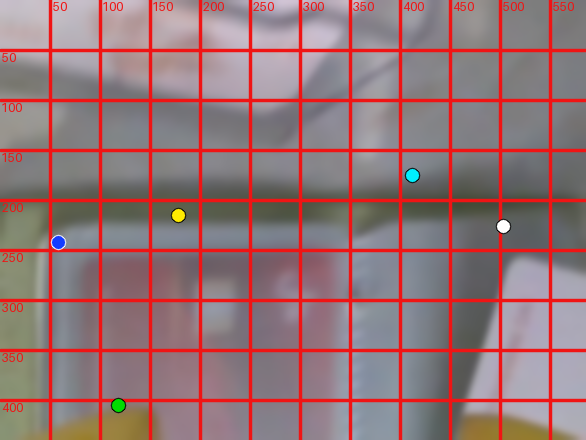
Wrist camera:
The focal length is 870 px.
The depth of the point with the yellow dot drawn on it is 17.5cm.
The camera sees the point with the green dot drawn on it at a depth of 16.5cm.
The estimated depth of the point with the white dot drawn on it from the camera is 21.8cm.
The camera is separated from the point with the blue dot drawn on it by 16.3cm.
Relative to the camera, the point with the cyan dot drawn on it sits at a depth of 21.2cm.
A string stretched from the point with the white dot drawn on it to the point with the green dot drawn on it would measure 10.5cm.
